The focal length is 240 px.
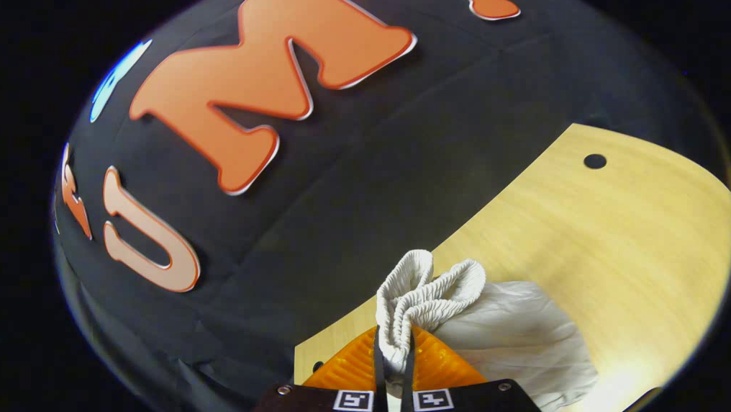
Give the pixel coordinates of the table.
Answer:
[617, 223]

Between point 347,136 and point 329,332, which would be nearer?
point 347,136

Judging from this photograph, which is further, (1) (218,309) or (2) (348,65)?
(1) (218,309)

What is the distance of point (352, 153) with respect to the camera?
400mm

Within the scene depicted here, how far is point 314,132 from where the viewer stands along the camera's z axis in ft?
1.241

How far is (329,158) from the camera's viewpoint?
1.313 ft

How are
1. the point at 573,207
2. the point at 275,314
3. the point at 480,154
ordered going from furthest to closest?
the point at 275,314 → the point at 480,154 → the point at 573,207

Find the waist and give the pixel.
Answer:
[423,297]

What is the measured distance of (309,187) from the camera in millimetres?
417

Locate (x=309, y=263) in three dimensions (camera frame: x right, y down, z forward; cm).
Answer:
(-12.1, 13.6, 47.0)

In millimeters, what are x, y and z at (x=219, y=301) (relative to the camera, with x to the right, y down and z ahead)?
(-383, 259, 457)

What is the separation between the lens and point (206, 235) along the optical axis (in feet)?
1.357

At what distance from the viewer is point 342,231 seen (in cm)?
44.8

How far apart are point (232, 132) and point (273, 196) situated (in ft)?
0.519

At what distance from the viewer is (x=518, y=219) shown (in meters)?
0.338

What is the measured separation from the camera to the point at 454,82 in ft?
1.183

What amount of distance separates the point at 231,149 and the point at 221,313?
460 mm

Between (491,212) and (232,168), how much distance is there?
49.7 centimetres

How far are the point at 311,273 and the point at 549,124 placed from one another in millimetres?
691
